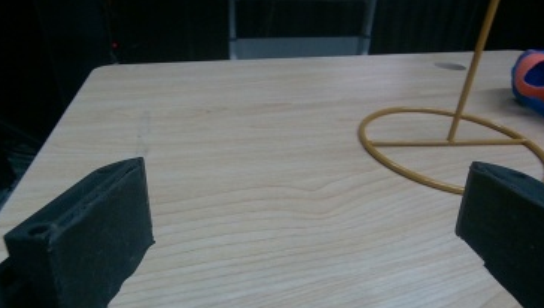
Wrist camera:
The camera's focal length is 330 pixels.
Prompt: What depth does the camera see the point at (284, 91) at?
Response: 40.9 cm.

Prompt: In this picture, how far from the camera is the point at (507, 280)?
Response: 7.7 cm.

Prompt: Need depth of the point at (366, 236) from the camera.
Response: 19.3 cm.

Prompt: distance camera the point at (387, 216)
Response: 21.0 cm.

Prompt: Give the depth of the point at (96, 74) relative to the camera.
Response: 45.1 cm.

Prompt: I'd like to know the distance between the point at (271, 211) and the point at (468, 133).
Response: 23.0 cm.

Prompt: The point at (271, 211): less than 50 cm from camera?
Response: Yes.

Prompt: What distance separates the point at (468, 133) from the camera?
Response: 31.8 cm.

